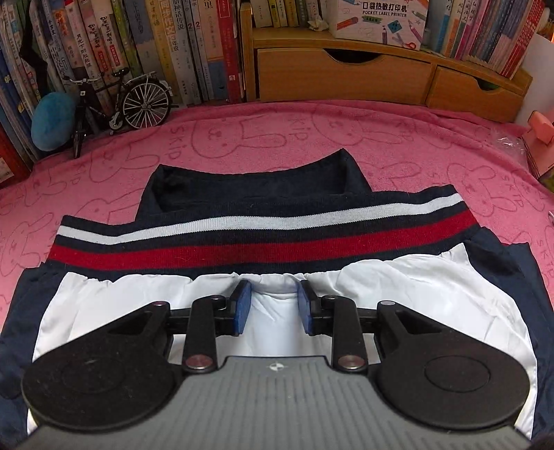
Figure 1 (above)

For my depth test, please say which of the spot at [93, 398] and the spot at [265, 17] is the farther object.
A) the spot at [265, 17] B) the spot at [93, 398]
A)
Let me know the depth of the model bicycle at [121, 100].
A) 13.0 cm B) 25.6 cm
B)
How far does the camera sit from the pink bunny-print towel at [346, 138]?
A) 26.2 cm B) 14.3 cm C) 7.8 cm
A)
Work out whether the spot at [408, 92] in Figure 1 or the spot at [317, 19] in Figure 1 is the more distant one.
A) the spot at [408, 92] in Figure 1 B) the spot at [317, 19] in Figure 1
A)
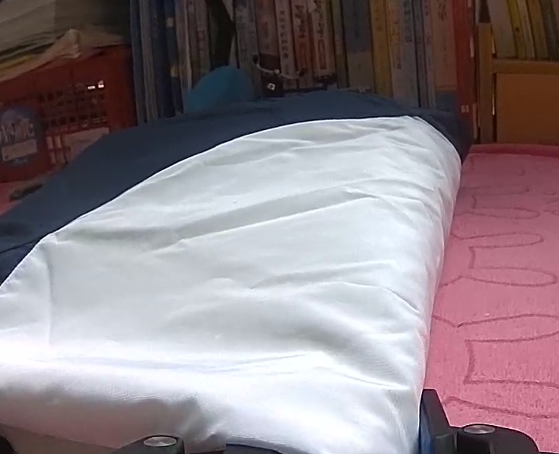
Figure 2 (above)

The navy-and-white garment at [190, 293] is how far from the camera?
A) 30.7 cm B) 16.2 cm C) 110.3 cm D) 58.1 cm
B)
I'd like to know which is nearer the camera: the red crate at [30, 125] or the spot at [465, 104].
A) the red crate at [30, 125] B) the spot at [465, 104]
B)
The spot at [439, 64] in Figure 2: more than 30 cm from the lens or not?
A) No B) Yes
B)
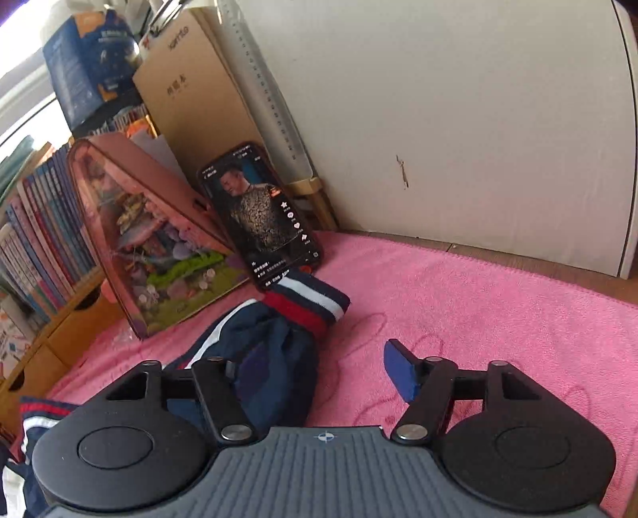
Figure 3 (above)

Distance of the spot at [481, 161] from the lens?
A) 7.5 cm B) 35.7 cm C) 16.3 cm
C)
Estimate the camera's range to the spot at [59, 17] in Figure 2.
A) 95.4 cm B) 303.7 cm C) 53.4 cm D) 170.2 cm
C)
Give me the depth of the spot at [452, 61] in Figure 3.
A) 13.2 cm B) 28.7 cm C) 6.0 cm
A)
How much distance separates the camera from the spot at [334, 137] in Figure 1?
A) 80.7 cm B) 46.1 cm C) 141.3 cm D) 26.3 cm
D)
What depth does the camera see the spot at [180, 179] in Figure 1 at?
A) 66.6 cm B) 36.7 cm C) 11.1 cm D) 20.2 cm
D)
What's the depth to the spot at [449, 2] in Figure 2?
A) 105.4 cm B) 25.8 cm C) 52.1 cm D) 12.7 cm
C)
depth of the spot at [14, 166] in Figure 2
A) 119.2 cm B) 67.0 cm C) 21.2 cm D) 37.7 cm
B)
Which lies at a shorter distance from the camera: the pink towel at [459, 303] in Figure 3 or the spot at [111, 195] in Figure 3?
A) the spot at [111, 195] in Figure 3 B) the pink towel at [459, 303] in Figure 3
B)
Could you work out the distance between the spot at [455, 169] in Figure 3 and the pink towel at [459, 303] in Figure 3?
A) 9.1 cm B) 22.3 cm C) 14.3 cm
A)
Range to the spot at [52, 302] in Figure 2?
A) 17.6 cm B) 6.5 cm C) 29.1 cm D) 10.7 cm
A)
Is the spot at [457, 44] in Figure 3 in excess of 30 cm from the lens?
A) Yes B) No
B)
